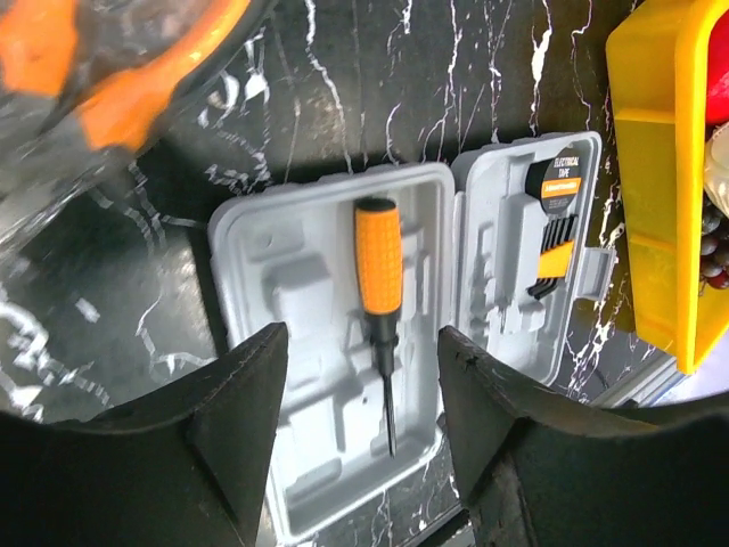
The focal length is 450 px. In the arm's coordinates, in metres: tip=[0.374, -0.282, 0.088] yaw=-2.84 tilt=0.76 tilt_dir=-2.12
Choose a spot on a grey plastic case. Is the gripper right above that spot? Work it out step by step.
Grey plastic case: pixel (281, 244)
Where the gripper would land: (281, 277)
Offset right in the image ~ 0.005 m
Offset up in the image ~ 0.012 m
Image right, in the arm's axes = (cos(yaw), sin(yaw)) = (cos(-2.84), sin(-2.84)) = (-0.955, -0.297)
Image up, in the arm's axes = (-sin(yaw), cos(yaw)) = (0.297, -0.955)
Move = offset right * image right + offset up * image up = 0.005 * (-0.955, -0.297) + 0.012 * (0.297, -0.955) = (-0.001, -0.013) m
Goal = tip + move = (0.374, -0.282) + (-0.001, -0.013) = (0.373, -0.295) m
Length of the move = sqrt((-0.001)**2 + (-0.013)**2) = 0.013 m
Lined up (within 0.02 m)? 0.013 < 0.02, so yes
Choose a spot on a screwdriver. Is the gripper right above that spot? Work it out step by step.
Screwdriver: pixel (378, 242)
Where the gripper would land: (281, 277)
Offset right in the image ~ 0.045 m
Offset up in the image ~ 0.011 m
Image right, in the arm's axes = (cos(yaw), sin(yaw)) = (cos(-2.84), sin(-2.84)) = (-0.955, -0.297)
Image up, in the arm's axes = (-sin(yaw), cos(yaw)) = (0.297, -0.955)
Move = offset right * image right + offset up * image up = 0.045 * (-0.955, -0.297) + 0.011 * (0.297, -0.955) = (-0.040, -0.024) m
Goal = tip + move = (0.374, -0.282) + (-0.040, -0.024) = (0.334, -0.306) m
Length of the move = sqrt((-0.040)**2 + (-0.024)**2) = 0.047 m
Lined up (within 0.02 m)? 0.047 >= 0.02, so no
